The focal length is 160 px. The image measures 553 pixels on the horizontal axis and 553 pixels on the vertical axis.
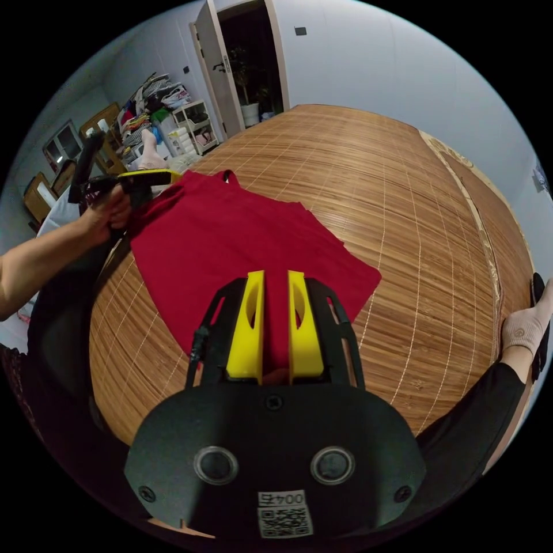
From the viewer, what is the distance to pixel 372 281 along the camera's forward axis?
17.2 centimetres

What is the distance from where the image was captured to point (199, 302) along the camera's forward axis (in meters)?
0.184

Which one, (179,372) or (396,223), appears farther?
(396,223)

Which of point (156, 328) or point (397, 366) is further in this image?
point (156, 328)

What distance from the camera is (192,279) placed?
198 mm

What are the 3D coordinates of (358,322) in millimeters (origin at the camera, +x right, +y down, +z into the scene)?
(89, 47, 164)

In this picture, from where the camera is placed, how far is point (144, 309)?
19.8cm

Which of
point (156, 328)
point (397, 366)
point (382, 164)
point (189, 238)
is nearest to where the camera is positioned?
point (397, 366)

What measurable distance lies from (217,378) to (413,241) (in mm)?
294

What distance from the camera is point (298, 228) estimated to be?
0.210 metres

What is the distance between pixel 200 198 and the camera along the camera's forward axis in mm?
271

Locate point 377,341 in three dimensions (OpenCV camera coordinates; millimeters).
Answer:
(110, 68, 152)

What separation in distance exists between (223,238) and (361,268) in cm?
19.0

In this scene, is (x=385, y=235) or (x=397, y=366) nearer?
(x=397, y=366)

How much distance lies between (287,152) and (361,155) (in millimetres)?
197

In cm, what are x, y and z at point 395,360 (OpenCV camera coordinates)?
(13.2, 8.9, 13.9)

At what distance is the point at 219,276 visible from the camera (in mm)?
195

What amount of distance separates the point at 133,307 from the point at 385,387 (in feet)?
1.219

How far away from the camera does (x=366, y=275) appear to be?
17.6 cm

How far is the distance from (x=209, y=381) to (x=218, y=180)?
0.352m

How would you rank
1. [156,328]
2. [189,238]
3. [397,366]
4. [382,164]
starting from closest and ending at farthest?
[397,366]
[156,328]
[189,238]
[382,164]

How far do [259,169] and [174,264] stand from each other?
27.2 centimetres

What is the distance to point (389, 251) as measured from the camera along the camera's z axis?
0.638 feet
